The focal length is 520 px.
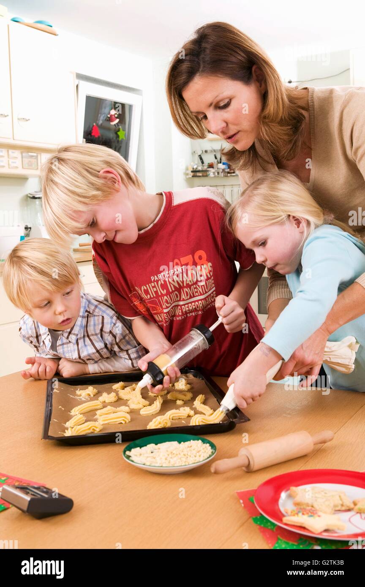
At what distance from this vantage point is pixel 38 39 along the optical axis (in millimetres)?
3836

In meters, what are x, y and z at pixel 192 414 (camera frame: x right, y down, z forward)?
(0.02, 0.28, 1.20)

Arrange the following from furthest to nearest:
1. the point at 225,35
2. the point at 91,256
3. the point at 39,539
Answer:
the point at 91,256 → the point at 225,35 → the point at 39,539

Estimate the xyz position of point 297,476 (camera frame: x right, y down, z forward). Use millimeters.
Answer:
(193, 306, 874)

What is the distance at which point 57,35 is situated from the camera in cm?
409

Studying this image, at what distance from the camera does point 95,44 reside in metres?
4.91

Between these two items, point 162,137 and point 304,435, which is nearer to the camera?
point 304,435

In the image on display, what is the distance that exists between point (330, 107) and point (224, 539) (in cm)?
107

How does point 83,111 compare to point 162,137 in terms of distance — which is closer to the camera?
point 83,111

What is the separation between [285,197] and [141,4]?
3225 millimetres

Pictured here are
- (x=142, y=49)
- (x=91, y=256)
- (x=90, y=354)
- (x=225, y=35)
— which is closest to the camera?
(x=225, y=35)

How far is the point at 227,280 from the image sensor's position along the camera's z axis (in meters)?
1.56

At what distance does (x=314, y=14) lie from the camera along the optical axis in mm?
4266

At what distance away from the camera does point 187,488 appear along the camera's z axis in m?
0.89

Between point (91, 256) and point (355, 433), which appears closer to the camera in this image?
point (355, 433)

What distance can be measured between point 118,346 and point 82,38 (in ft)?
13.2

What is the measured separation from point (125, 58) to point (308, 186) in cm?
452

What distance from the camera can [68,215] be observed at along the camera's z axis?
4.36 ft

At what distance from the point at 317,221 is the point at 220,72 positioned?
1.47ft

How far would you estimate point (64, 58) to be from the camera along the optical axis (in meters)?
4.12

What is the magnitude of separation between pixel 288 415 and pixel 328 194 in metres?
0.63

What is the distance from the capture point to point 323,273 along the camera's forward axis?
1155 mm

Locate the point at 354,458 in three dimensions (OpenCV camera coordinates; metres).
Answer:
(0.32, 0.31, 0.96)
